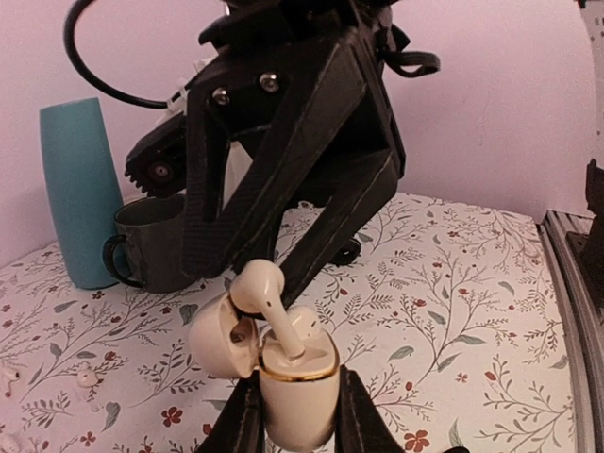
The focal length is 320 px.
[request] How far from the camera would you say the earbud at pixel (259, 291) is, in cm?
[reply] approx. 8.0 centimeters
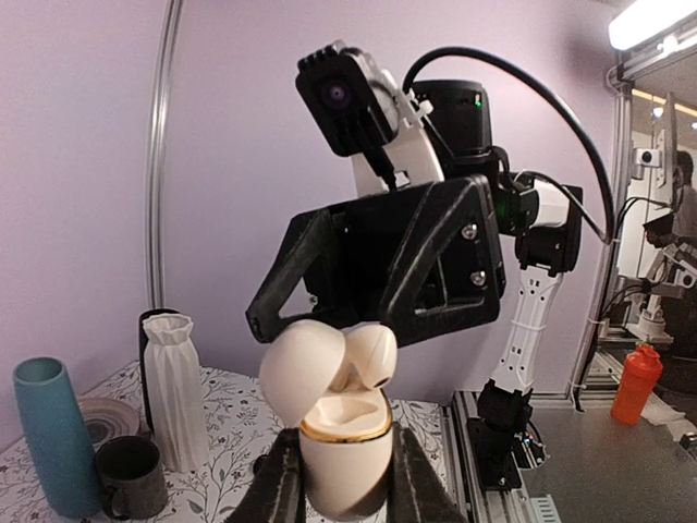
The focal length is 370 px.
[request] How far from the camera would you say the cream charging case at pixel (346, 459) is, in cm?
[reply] approx. 7.0 centimeters
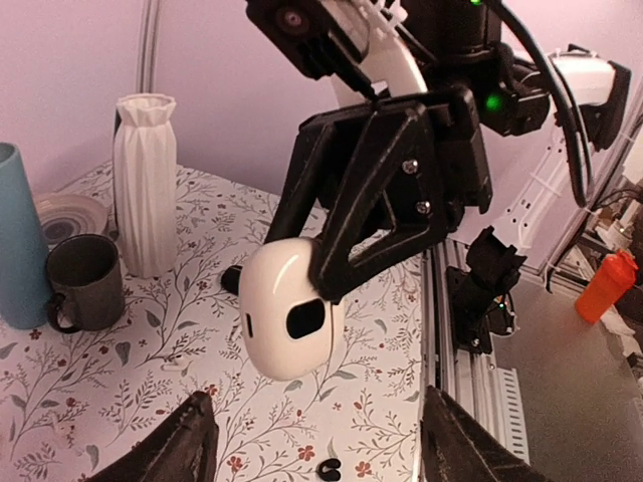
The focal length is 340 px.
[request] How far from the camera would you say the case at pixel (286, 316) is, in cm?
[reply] approx. 11.1 centimeters
